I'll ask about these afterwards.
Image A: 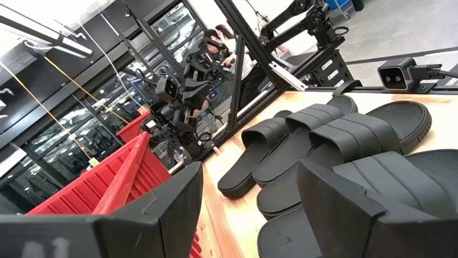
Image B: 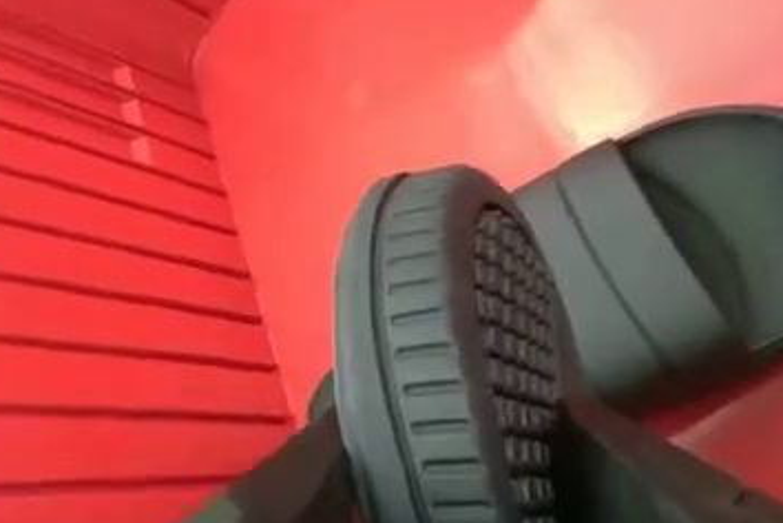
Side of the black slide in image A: right.
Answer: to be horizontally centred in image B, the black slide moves left.
